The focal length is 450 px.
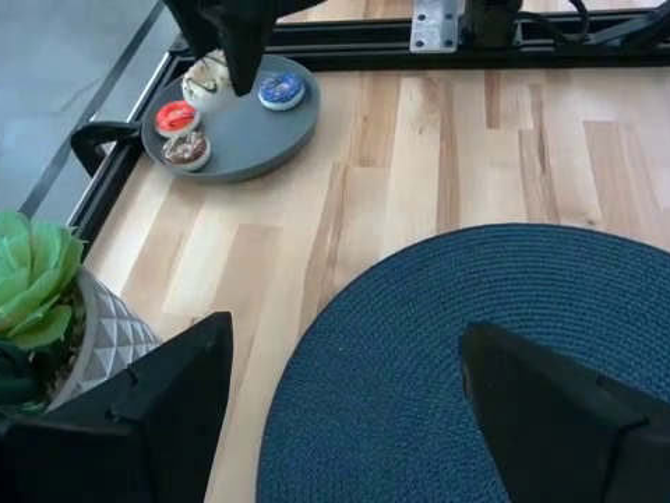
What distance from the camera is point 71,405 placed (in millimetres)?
60

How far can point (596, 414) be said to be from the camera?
2.56 inches

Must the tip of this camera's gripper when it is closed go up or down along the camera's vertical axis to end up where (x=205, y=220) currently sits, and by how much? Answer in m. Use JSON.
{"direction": "up", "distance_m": 0.050}

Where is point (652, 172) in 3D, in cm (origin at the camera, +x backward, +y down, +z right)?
(-39.9, -6.7, 27.0)

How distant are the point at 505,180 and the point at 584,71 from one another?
17.6cm

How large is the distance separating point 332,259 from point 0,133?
2323mm

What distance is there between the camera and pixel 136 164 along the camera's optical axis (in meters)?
0.48

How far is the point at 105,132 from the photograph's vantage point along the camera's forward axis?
0.47 m

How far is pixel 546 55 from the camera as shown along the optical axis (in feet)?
1.58

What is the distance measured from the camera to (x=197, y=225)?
0.42m

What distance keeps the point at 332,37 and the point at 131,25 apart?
2.38 m

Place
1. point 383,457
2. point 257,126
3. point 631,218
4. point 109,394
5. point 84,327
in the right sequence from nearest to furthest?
point 109,394, point 84,327, point 383,457, point 631,218, point 257,126

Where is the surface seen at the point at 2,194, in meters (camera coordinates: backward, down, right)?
(-1.776, -0.234, -1.376)

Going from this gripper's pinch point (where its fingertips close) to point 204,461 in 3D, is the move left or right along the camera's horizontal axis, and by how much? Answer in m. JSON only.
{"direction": "left", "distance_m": 0.029}

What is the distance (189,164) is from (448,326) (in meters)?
0.29

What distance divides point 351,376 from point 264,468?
0.08 metres

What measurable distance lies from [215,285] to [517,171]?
285 millimetres

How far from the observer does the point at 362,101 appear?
1.618 feet

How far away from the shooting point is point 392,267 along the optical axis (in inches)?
14.44

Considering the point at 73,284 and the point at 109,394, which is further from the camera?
the point at 73,284

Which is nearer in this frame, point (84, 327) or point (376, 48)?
point (84, 327)

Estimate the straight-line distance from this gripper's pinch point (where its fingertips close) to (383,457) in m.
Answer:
0.21

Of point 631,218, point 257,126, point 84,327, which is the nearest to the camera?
point 84,327

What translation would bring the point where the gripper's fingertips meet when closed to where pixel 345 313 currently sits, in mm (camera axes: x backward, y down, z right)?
(-238, 27, 4)

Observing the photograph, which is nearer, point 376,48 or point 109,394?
point 109,394

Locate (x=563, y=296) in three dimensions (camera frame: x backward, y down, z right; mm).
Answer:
(-340, 33, 167)

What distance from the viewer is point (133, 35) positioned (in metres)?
2.35
